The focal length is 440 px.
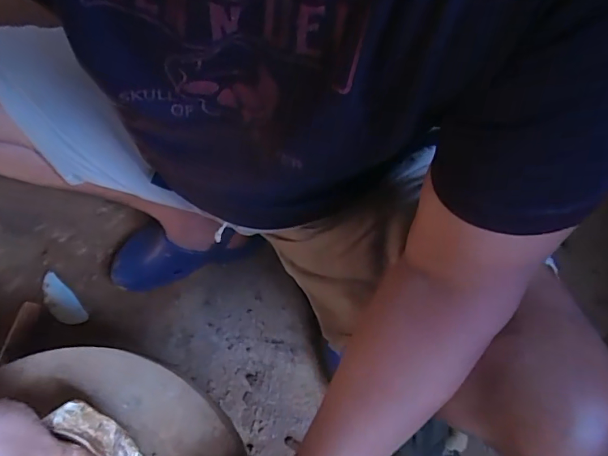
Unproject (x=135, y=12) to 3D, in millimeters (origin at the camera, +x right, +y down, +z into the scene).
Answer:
(-96, -123, 255)

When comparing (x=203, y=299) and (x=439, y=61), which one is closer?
(x=439, y=61)

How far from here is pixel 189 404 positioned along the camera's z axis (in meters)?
0.47

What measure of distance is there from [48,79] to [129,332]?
1.402ft

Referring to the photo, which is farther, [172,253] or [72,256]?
[72,256]

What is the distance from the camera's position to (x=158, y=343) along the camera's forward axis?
0.76m

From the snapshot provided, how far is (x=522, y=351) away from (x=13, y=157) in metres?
0.60

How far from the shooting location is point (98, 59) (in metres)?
0.28

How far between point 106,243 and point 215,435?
48.9 cm

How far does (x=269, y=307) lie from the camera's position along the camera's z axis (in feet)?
2.57

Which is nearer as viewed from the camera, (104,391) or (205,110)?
(205,110)

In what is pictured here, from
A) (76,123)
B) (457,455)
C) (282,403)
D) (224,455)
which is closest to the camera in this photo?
(224,455)

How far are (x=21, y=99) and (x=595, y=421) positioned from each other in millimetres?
628

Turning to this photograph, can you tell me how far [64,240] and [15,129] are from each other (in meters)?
0.32

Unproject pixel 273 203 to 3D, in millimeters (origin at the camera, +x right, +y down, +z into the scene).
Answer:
(-29, -23, 420)

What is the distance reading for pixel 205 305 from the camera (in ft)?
2.58

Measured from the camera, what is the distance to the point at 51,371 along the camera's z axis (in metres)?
0.49

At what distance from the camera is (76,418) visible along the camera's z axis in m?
0.41

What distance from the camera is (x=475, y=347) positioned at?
0.32 meters

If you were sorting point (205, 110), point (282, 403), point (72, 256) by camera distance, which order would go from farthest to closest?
1. point (72, 256)
2. point (282, 403)
3. point (205, 110)

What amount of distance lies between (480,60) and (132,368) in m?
0.45

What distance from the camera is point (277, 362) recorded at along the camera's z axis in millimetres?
753

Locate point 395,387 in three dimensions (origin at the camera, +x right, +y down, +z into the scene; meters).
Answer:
(0.067, 0.118, 0.327)
